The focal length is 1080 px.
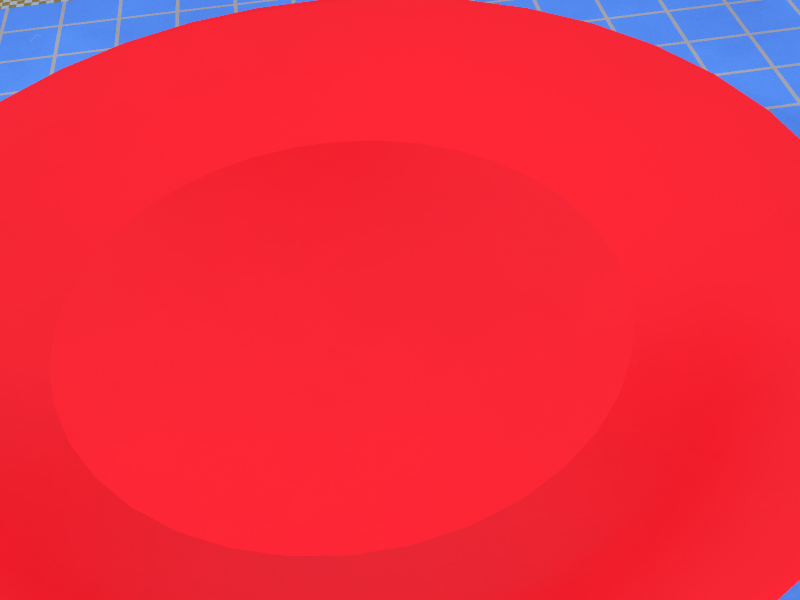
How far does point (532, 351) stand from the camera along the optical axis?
0.756 feet

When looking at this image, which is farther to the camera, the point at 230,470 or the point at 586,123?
the point at 586,123

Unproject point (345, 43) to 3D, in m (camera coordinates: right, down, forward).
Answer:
(-0.015, -0.073, 0.306)

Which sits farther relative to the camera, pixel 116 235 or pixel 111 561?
pixel 116 235

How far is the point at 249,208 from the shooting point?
0.272m

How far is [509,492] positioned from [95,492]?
0.080 metres

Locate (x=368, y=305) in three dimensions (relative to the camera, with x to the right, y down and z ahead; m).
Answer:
(-0.007, 0.001, 0.244)

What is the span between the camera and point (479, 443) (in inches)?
8.40

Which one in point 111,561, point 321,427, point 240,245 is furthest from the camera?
point 240,245

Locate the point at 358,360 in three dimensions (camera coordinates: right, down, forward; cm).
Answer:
(-0.9, 1.3, 23.2)

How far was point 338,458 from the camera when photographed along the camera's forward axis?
0.213 metres

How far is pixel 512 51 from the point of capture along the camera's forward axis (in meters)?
0.296

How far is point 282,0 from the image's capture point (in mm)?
358

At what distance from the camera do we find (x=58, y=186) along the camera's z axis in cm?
27.2

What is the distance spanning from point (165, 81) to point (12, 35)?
0.087 metres

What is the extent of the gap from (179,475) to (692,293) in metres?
0.115

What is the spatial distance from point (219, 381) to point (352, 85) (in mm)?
106

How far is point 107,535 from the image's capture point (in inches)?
7.85

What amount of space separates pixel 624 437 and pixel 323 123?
0.129 metres

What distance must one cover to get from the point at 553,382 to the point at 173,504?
80mm

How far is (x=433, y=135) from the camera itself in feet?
0.946

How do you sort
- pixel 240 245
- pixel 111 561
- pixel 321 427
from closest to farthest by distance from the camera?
pixel 111 561, pixel 321 427, pixel 240 245
